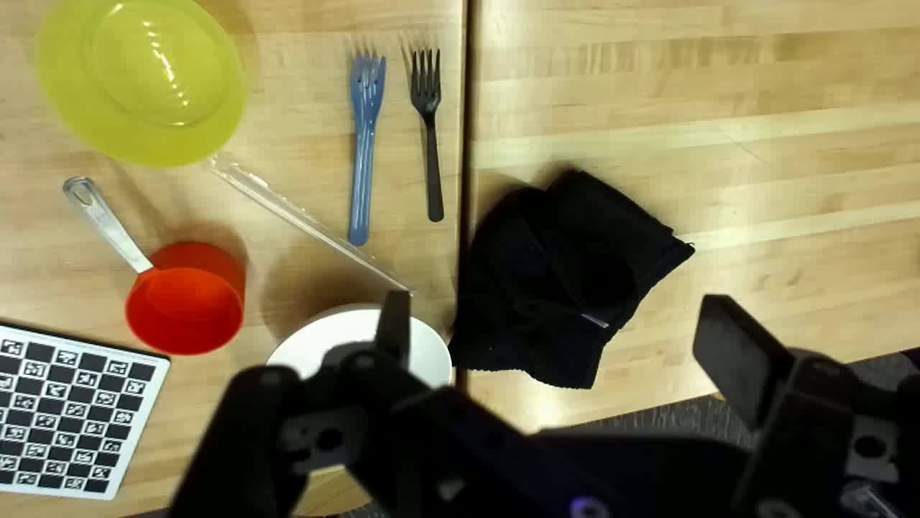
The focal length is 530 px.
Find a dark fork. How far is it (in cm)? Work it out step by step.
Location: (426, 74)
Edge pixels: (424, 51), (429, 218)
Size in pixels = √((429 - 424)² + (218 - 51)²) = 167 px
Real size ≈ 14.8 cm
Distance from the camera = focal length · real size / size in pixels = 530 · 14.8 / 167 = 47.0 cm
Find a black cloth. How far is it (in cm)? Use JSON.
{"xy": [573, 252], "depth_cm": 49.2}
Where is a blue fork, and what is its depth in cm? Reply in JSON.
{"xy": [369, 73], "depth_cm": 41.4}
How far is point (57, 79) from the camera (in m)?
0.348
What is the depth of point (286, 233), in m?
0.471
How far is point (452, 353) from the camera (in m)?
0.557
